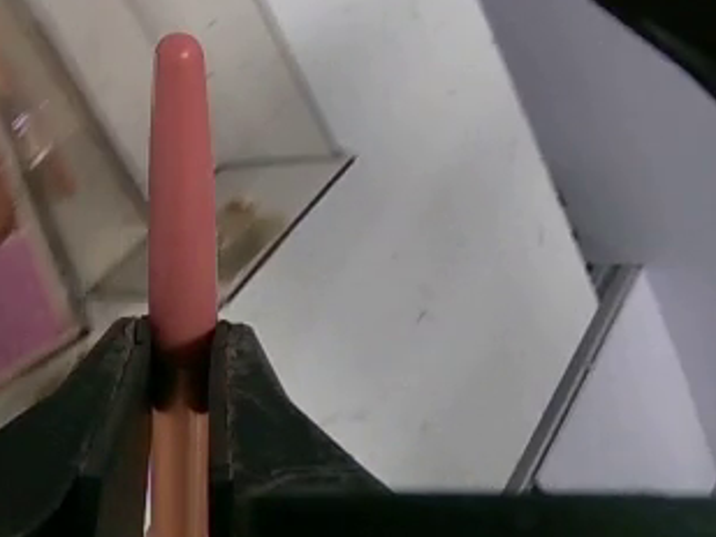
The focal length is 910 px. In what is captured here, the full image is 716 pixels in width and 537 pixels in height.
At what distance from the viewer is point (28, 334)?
23.8 cm

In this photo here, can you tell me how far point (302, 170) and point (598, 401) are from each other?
1.186ft

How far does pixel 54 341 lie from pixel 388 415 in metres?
0.229

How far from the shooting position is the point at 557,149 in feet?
1.995

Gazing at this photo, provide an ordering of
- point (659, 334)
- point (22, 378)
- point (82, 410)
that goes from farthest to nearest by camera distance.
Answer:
point (659, 334)
point (22, 378)
point (82, 410)

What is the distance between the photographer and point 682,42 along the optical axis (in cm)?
19.3

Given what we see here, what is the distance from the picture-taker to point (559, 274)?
0.579m

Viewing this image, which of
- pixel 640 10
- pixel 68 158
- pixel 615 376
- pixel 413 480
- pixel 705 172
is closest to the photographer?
pixel 640 10

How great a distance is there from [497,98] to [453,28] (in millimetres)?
54

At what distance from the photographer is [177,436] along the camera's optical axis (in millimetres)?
146

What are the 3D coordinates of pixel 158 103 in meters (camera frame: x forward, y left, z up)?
(0.123, 0.027, 0.023)

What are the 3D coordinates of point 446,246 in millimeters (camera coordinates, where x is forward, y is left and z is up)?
(481, -44, 12)

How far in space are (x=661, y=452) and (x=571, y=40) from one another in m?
0.317

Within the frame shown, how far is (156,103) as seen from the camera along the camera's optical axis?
0.123 m

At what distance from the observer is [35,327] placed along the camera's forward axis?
24.0cm

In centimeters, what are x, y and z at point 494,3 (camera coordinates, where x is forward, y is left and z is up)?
(54.6, -7.9, 15.6)

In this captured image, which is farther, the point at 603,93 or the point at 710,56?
the point at 603,93

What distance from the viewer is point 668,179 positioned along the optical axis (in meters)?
0.594

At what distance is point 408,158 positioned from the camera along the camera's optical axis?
1.494 feet

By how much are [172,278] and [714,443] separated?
0.703 metres

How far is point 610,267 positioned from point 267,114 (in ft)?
1.297

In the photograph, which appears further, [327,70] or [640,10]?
[327,70]

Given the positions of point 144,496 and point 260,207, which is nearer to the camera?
point 144,496
